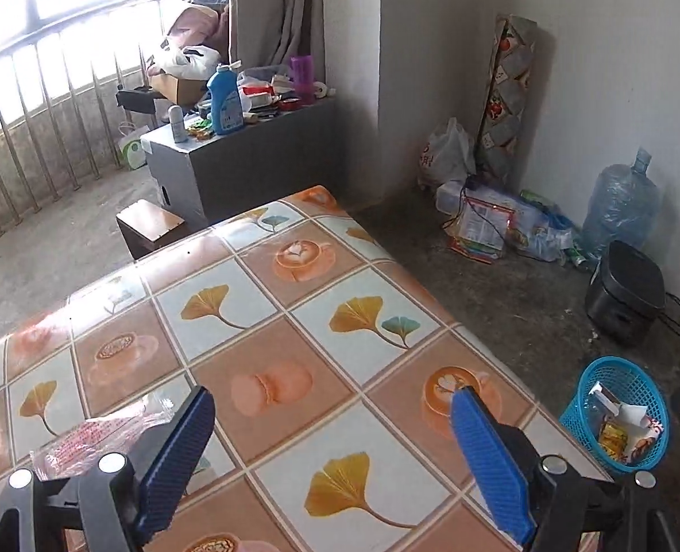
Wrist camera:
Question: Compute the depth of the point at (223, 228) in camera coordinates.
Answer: 393 millimeters

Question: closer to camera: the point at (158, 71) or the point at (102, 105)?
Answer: the point at (158, 71)

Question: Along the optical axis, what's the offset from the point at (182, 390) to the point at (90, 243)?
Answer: 988 millimeters

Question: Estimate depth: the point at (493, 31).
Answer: 1102 millimeters

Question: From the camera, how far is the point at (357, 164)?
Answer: 1294 millimeters

